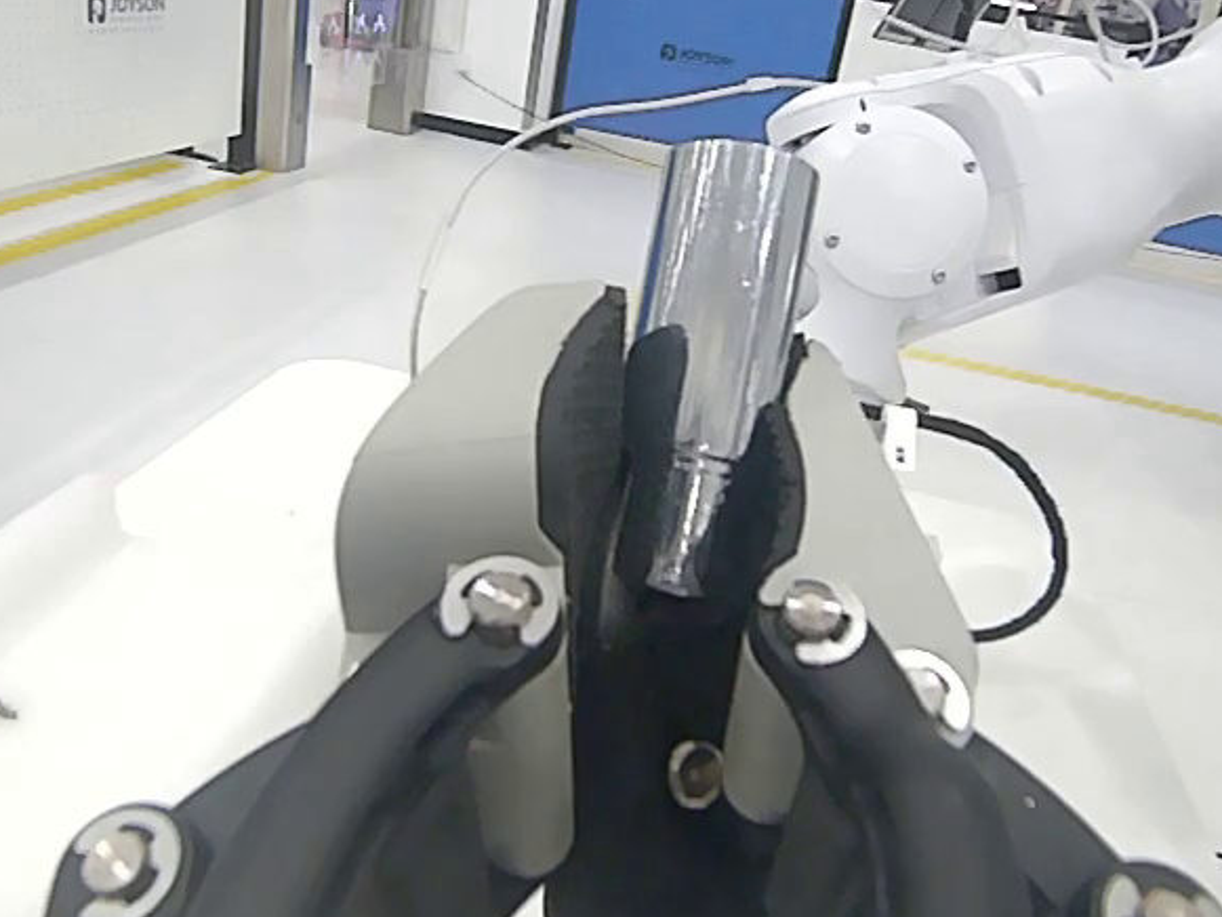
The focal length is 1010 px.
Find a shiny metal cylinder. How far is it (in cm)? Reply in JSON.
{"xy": [730, 240], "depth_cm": 12.0}
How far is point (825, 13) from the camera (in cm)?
506.3
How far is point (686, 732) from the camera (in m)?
0.110
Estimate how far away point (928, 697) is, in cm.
8.5
